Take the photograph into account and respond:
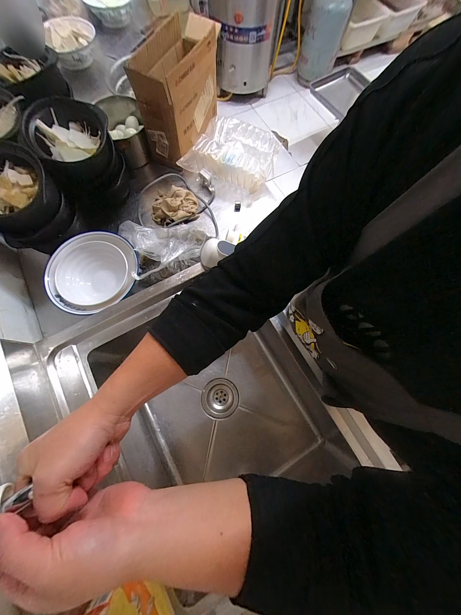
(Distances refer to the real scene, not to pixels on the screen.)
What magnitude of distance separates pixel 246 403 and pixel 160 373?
450 millimetres

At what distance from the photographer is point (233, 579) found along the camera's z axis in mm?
184

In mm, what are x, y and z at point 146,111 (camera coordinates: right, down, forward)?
(-223, -520, 557)

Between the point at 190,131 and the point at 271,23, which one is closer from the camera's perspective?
the point at 190,131

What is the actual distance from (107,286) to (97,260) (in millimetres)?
75

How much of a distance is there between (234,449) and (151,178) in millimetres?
891

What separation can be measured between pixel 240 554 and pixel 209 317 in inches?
8.71

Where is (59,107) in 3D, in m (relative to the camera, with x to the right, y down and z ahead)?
(-0.391, -0.457, 0.480)

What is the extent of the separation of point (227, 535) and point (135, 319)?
1.350 ft

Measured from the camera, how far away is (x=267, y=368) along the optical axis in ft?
2.140

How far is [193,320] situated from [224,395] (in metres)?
0.488

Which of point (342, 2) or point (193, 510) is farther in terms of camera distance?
point (342, 2)

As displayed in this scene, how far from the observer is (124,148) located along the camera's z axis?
61.9 cm

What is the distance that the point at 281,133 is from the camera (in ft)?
6.113

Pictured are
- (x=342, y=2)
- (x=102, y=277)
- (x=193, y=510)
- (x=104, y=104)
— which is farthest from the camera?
(x=342, y=2)

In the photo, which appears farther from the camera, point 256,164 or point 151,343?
point 256,164

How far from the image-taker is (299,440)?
59.4 centimetres

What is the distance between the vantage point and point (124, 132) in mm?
653

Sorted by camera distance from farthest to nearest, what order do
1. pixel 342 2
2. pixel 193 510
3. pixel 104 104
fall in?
1. pixel 342 2
2. pixel 104 104
3. pixel 193 510

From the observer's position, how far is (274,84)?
1.988 m

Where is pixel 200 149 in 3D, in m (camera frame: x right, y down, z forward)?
(-0.090, -0.470, 0.626)

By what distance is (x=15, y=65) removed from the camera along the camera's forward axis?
0.534 meters

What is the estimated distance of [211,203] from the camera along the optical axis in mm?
676
